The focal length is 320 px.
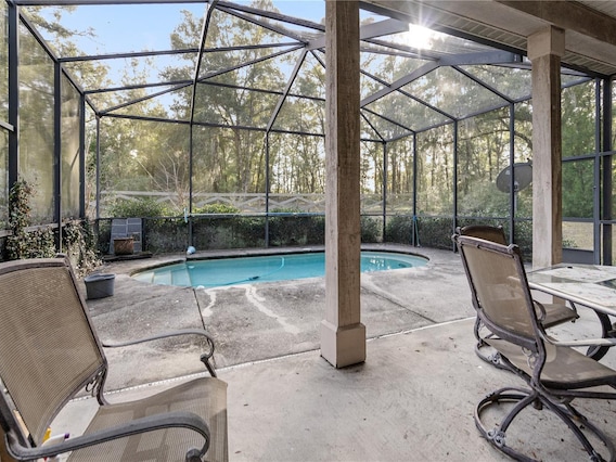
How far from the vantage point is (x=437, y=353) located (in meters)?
2.52

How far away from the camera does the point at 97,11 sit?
4704mm

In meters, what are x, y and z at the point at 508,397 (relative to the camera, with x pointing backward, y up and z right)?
(-1.87, -1.01, 1.22)

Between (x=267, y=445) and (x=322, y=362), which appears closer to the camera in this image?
(x=267, y=445)

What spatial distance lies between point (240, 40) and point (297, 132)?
13.4 ft

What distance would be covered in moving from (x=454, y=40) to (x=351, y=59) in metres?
3.89

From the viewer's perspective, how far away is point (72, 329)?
48.6 inches

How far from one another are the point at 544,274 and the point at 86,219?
783cm

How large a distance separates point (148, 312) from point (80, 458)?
2.83 m

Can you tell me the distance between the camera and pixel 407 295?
421cm

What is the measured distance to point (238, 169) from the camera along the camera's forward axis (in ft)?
33.2

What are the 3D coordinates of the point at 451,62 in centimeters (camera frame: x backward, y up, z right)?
(-554, 300, 257)

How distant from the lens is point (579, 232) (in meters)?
5.55

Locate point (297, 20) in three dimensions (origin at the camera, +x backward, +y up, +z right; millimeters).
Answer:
(-4649, 3079, -142)

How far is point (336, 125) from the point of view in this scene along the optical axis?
231 centimetres

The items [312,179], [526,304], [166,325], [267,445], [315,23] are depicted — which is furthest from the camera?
[312,179]

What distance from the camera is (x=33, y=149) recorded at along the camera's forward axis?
441 cm

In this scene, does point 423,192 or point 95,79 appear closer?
point 95,79

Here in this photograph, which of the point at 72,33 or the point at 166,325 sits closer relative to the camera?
the point at 166,325

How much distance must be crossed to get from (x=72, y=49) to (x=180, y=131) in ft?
11.5

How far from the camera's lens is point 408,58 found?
18.9ft

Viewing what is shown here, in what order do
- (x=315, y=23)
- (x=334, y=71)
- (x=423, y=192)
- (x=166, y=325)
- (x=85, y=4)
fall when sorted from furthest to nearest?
(x=423, y=192) > (x=315, y=23) > (x=85, y=4) > (x=166, y=325) > (x=334, y=71)

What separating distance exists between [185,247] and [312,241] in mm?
3748
